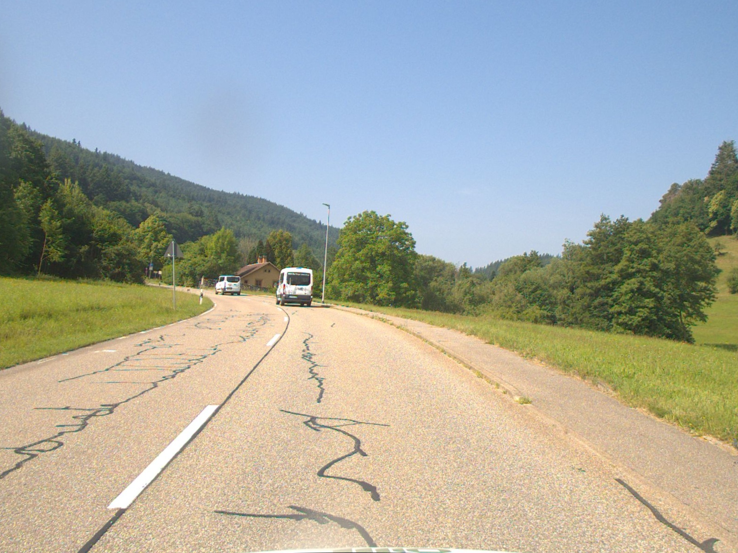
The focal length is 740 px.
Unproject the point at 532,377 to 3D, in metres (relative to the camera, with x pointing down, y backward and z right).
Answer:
(1.47, -11.49, 2.50)

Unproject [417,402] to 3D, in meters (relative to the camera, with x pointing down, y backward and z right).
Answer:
(1.49, -9.32, 0.61)

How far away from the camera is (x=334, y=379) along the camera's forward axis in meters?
11.3

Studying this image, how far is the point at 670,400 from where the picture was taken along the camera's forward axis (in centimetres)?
915

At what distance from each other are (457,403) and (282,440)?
2.99m

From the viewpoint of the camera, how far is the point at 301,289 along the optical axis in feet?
159

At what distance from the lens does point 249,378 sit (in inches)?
443

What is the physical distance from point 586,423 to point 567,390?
7.85ft

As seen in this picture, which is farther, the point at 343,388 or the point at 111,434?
the point at 343,388

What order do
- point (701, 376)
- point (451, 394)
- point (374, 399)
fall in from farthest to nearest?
point (701, 376) → point (451, 394) → point (374, 399)

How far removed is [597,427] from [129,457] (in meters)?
4.77

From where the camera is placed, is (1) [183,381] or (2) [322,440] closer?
(2) [322,440]

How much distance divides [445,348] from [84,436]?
10.1m

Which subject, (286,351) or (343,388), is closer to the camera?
(343,388)

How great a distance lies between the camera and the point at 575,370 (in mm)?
12128

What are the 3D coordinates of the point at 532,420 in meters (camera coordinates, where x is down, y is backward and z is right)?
(1.52, -8.27, 1.81)

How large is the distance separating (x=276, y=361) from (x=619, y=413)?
657 cm

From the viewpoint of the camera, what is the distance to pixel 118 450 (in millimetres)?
6471

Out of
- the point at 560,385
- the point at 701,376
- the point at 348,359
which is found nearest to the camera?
the point at 560,385

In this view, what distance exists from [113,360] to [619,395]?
861cm

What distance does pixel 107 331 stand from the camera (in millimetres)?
18853

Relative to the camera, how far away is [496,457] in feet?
21.4

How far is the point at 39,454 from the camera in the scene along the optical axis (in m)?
6.23
